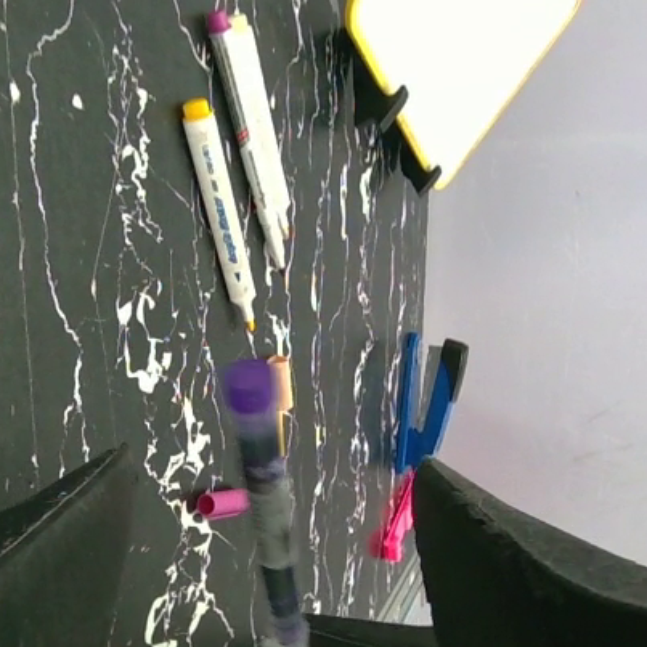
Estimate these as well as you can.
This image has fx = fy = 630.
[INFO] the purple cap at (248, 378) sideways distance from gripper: 0.003 meters left.
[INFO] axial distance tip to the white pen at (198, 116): 0.169 meters.
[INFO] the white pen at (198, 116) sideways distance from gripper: 0.032 meters left.
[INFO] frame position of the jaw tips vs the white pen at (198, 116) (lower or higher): Lower.
